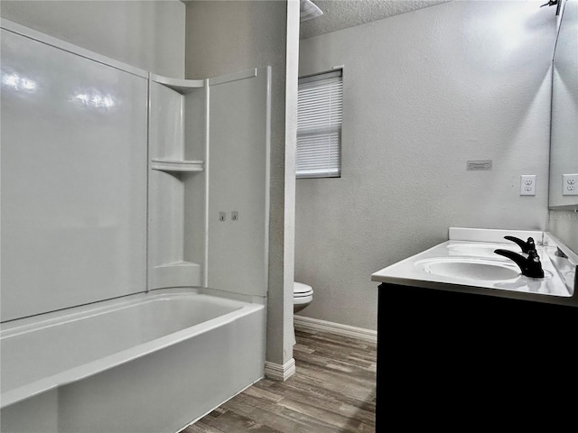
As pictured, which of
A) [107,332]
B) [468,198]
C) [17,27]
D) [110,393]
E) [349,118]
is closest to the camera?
[110,393]

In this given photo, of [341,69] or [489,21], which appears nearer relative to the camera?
[489,21]

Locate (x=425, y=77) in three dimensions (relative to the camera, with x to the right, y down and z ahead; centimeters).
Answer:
(99, -101, 255)

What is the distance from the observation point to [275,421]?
1.70 metres

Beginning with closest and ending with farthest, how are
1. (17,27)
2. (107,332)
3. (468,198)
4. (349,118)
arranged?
(17,27), (107,332), (468,198), (349,118)

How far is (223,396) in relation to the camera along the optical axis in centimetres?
185

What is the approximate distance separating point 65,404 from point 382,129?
249cm

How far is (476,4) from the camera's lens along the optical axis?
237 centimetres

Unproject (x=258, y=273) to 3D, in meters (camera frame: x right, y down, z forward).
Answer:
(-0.19, 0.36, 2.19)

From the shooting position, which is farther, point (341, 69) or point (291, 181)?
point (341, 69)

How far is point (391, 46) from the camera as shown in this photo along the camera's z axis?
8.80 ft

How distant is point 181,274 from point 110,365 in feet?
3.76

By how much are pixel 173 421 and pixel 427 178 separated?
2.16 metres

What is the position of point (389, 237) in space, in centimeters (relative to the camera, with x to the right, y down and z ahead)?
(77, 16, 270)

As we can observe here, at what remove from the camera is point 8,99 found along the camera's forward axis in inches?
64.4

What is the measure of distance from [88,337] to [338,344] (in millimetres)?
1695

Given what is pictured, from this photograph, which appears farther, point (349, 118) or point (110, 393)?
point (349, 118)

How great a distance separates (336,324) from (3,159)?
2429mm

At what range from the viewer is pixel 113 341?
80.4 inches

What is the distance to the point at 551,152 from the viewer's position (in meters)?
2.10

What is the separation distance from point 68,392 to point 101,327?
83cm

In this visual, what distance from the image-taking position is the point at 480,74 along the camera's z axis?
2361 mm

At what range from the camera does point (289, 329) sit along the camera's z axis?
2188mm
